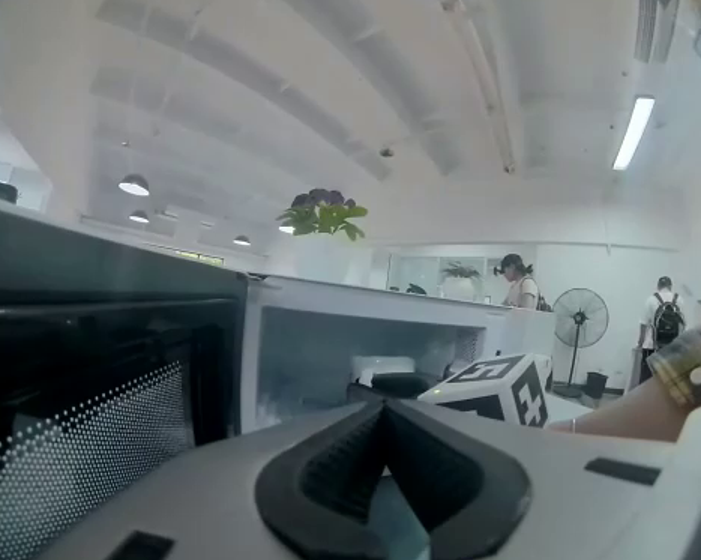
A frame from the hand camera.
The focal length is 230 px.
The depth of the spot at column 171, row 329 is 0.10 metres.
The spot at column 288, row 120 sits 3.17 metres from the camera.
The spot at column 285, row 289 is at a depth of 0.22 metres.
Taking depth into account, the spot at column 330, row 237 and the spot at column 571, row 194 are 4.12 metres apart.
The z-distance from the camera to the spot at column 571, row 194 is 2.38 metres.
